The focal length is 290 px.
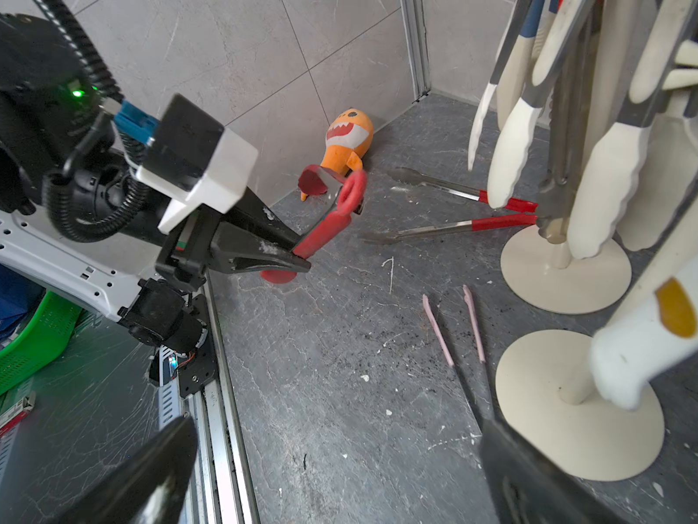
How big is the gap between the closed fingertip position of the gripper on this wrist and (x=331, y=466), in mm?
319

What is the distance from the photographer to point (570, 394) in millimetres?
305

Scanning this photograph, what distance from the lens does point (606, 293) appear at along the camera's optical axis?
1.170 feet

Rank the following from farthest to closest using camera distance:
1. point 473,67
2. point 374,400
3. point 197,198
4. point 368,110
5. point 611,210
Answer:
1. point 368,110
2. point 473,67
3. point 374,400
4. point 611,210
5. point 197,198

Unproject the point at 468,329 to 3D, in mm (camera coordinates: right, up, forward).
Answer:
(158, -84, 393)

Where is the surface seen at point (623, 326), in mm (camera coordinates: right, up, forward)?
(102, -22, 112)

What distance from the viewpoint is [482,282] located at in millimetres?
423

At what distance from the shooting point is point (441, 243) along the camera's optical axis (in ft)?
1.593

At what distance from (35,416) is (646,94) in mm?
981

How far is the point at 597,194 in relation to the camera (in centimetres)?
19.2

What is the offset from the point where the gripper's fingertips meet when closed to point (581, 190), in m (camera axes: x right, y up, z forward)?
(0.160, 0.096, 0.109)

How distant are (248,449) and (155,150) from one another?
40.1 centimetres

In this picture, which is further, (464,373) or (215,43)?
(215,43)

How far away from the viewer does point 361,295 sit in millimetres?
483

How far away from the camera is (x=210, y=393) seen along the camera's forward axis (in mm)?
476

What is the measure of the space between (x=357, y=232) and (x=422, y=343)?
9.50 inches

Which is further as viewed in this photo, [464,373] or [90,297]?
[90,297]

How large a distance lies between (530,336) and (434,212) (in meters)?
0.249

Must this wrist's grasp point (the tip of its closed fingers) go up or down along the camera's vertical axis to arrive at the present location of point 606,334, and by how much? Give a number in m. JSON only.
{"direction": "up", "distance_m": 0.024}

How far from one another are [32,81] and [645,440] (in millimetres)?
526

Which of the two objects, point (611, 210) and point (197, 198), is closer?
point (197, 198)

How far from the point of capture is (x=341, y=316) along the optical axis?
47.3 centimetres

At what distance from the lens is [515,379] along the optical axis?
34.0 centimetres

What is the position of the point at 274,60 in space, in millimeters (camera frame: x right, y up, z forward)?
(-163, 408, 635)

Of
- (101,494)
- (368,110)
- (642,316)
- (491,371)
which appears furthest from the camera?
(368,110)

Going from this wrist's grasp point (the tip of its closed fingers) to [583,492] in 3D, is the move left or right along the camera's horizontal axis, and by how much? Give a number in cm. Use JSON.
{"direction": "right", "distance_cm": 5.2}

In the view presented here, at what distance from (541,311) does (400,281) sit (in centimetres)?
19.0
